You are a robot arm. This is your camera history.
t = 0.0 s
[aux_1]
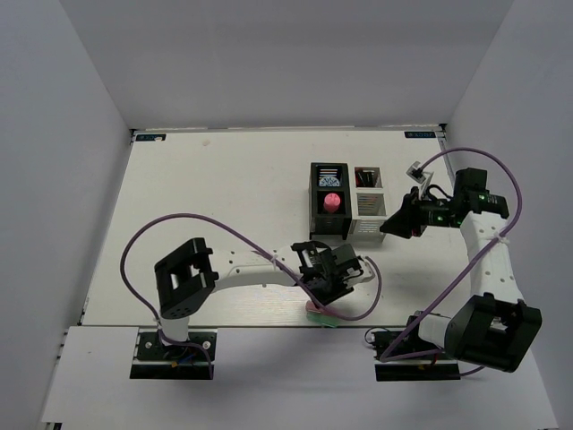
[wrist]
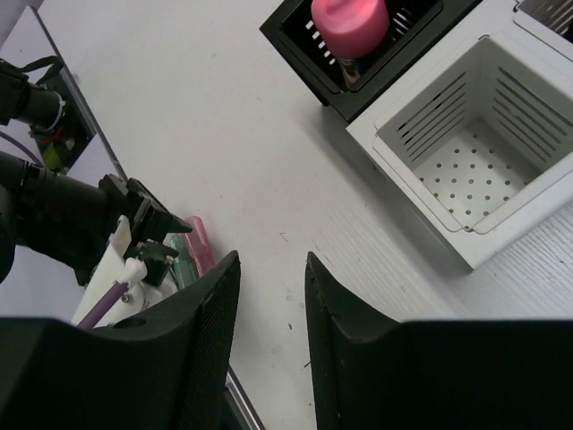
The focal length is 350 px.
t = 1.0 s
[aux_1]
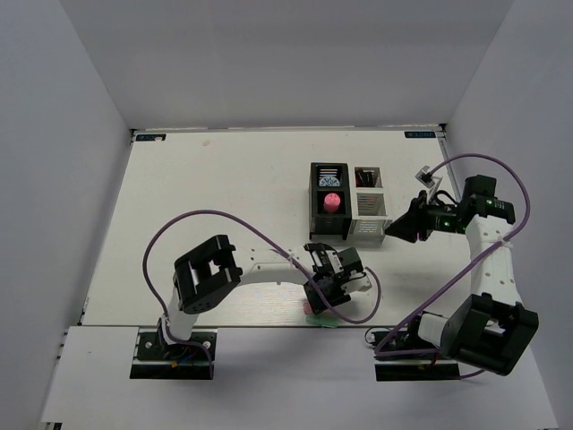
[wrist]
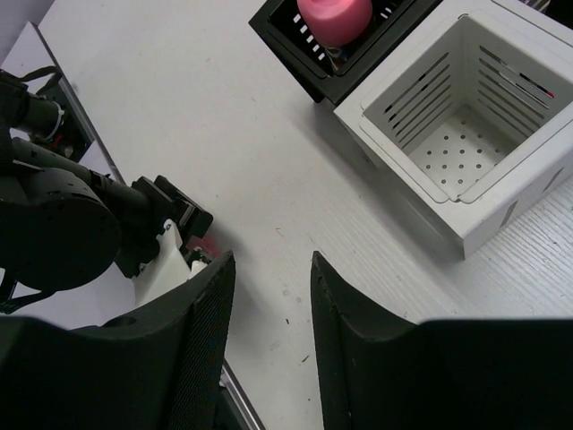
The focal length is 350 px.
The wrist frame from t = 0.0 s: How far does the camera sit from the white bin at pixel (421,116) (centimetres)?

22.0 cm

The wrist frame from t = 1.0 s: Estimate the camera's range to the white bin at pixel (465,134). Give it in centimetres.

27.7 cm

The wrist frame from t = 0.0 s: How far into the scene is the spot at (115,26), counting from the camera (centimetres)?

55.3 cm

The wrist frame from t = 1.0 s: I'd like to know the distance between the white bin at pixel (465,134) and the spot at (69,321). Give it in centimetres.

55.0 cm

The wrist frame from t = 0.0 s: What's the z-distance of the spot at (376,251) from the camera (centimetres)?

32.1 cm

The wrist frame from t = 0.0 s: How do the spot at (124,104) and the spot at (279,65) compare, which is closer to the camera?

The spot at (279,65)

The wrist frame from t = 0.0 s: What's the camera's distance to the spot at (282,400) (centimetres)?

34.1 cm

